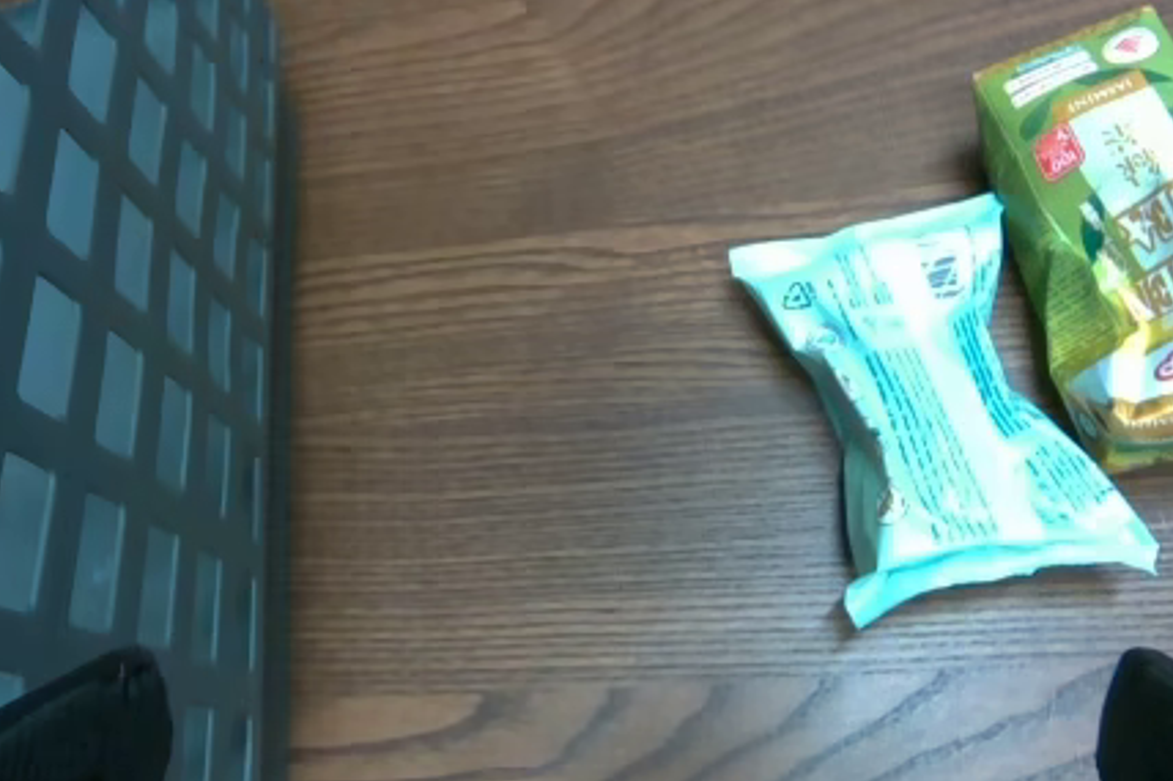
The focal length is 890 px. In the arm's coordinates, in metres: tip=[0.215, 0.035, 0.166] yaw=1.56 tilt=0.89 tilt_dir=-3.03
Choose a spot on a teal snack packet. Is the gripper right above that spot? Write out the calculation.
Teal snack packet: at (982, 502)
Spot straight below the gripper: (701, 753)
Gap right in the image ~ 0.078 m
Gap up in the image ~ 0.060 m
Image right, in the arm's axes = (cos(yaw), sin(yaw)) = (cos(1.56), sin(1.56)) = (0.011, 1.000)
Image up, in the arm's axes = (-sin(yaw), cos(yaw)) = (-1.000, 0.011)
Move = gap right * image right + gap up * image up = 0.078 * (0.011, 1.000) + 0.060 * (-1.000, 0.011) = (-0.059, 0.079) m
Goal = tip + move = (0.215, 0.035) + (-0.059, 0.079) = (0.156, 0.114) m
Length of the move = sqrt((-0.059)**2 + 0.079**2) = 0.099 m
Lined up (within 0.02 m)? 0.099 >= 0.02, so no
